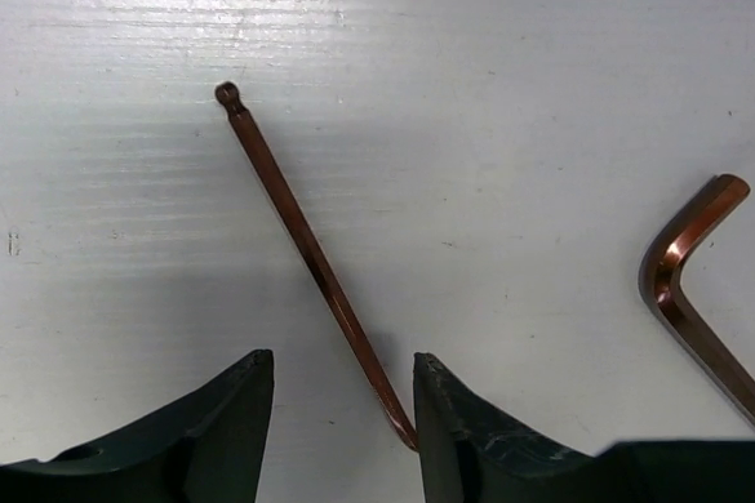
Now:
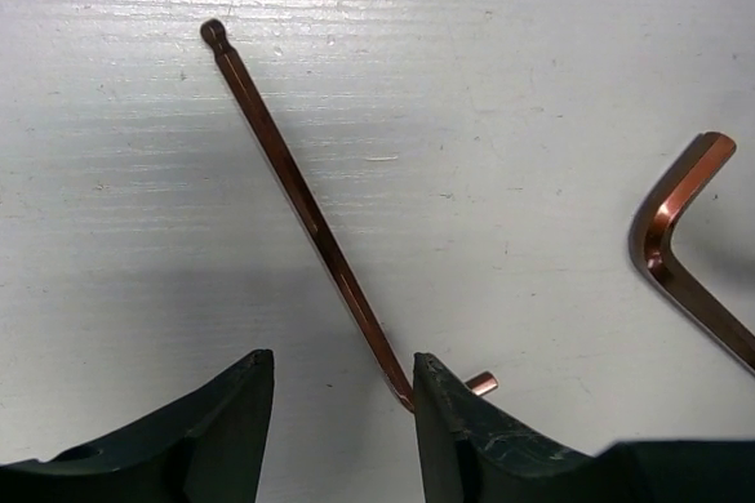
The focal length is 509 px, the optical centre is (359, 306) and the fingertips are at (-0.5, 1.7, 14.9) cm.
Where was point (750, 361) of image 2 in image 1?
[746, 403]
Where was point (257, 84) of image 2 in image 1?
[268, 141]
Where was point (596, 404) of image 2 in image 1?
[596, 440]
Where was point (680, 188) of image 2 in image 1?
[691, 229]
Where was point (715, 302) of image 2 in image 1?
[718, 341]
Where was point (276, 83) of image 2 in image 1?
[286, 139]
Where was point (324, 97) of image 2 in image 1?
[332, 152]
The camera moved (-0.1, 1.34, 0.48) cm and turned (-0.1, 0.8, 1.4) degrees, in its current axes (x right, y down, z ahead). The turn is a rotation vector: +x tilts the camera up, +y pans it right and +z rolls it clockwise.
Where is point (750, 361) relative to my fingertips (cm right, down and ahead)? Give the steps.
Same point in image 1: (746, 403)
Lens distortion: small
Corrected for the turn = (746, 403) rotated by (0.1, -0.8, -1.4) degrees = (737, 392)
Parallax in y = 392 - 361 = 31 px
Pixels from centre = 392 - 306 = 86 px
Depth = (focal length · move down - pixels from centre · move ahead) / parallax = (509 · 1.34 - 86 · 0.48) / 31 = (682.06 - 41.28) / 31 = 640.78 / 31 = 20.7 cm
Right of the camera ≈ 16.2 cm
Down from the camera ≈ 2.3 cm
From the fingertips = (right, down, depth) - fingertips = (16.2, 2.3, 20.7) - (-0.5, 1.7, 14.9) = (16.7, 0.6, 5.8) cm
Is that point where the fingertips would close? no
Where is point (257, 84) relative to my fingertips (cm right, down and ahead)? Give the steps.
Same point in image 1: (268, 141)
Lens distortion: small
Corrected for the turn = (268, 141) rotated by (0.1, -0.8, -1.4) degrees = (257, 142)
Parallax in y = 142 - 84 = 58 px
Pixels from centre = 142 - 306 = -164 px
Depth = (focal length · move down - pixels from centre · move ahead) / parallax = (509 · 1.34 - (-164) · 0.48) / 58 = (682.06 - (-78.72)) / 58 = 760.78 / 58 = 13.1 cm
Right of the camera = (x - centre x) · depth / focal length = (257 - 359) · 13.1 / 509 = -2.6 cm
Down from the camera = (y - centre y) · depth / focal length = (84 - 306) · 13.1 / 509 = -5.7 cm
From the fingertips = (right, down, depth) - fingertips = (-2.6, -5.7, 13.1) - (-0.5, 1.7, 14.9) = (-2.1, -7.4, -1.8) cm
Is that point where the fingertips would close? no
